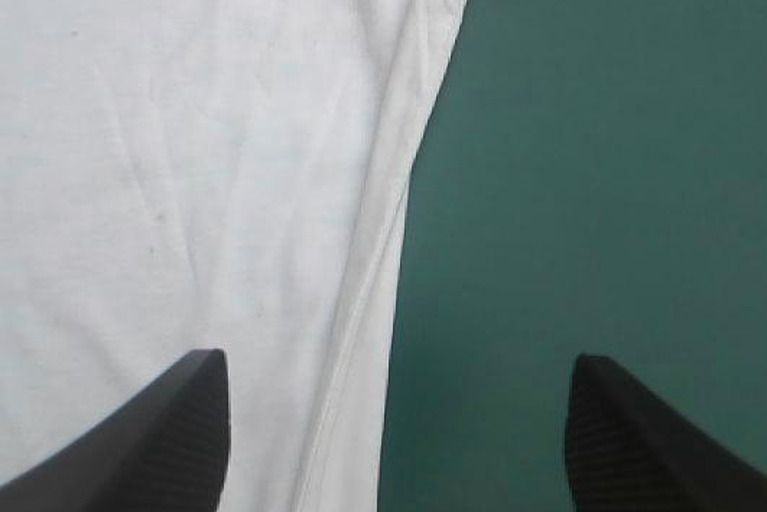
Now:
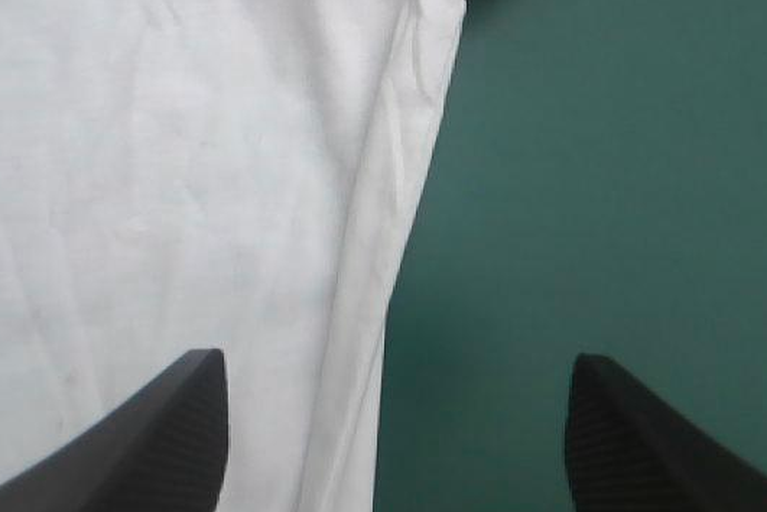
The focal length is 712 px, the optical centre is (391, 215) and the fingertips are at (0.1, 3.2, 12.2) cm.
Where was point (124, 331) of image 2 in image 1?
[204, 184]
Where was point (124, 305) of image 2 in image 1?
[205, 164]
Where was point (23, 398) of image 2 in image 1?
[124, 230]
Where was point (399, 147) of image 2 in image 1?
[425, 45]
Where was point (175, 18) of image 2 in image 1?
out of view
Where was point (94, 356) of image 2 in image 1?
[180, 201]
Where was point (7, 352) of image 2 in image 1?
[113, 195]
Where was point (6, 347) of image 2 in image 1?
[112, 191]
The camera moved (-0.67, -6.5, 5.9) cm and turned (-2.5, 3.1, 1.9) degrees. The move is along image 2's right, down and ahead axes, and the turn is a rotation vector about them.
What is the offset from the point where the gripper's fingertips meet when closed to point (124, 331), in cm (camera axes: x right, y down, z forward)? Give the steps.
In image 1: (204, 184)
Lens distortion: small
Without the rotation = (204, 184) rotated by (2.5, -3.1, -1.9) degrees = (160, 159)
Parallax in y = 159 - 331 = -172 px
Pixels from centre = 159 - 215 = -56 px
Depth = (focal length × move down - pixels from centre × move ahead) / parallax = (712 × (-6.5) - (-56) × 5.9) / (-172) = (-4628 - (-330.4)) / (-172) = -4297.6 / (-172) = 25.0 cm
Right of the camera = (x - centre x) × depth / focal length = (124 - 391) × 25.0 / 712 = -9.4 cm
Down from the camera = (y - centre y) × depth / focal length = (331 - 215) × 25.0 / 712 = 4.1 cm
Offset = (right, down, depth) - fingertips = (-9.4, 4.1, 25.0) - (0.1, 3.2, 12.2) = (-9.5, 0.9, 12.8) cm
Between the fingers? no
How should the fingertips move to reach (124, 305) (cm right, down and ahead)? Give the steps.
In image 1: (205, 164)
Lens distortion: small
Without the rotation = (205, 164) rotated by (2.5, -3.1, -1.9) degrees = (160, 139)
Parallax in y = 139 - 305 = -166 px
Pixels from centre = 139 - 215 = -76 px
Depth = (focal length × move down - pixels from centre × move ahead) / parallax = (712 × (-6.5) - (-76) × 5.9) / (-166) = (-4628 - (-448.4)) / (-166) = -4179.6 / (-166) = 25.2 cm
Right of the camera = (x - centre x) × depth / focal length = (124 - 391) × 25.2 / 712 = -9.4 cm
Down from the camera = (y - centre y) × depth / focal length = (305 - 215) × 25.2 / 712 = 3.2 cm
Offset = (right, down, depth) - fingertips = (-9.4, 3.2, 25.2) - (0.1, 3.2, 12.2) = (-9.5, 0.0, 13.0) cm
Between the fingers? no
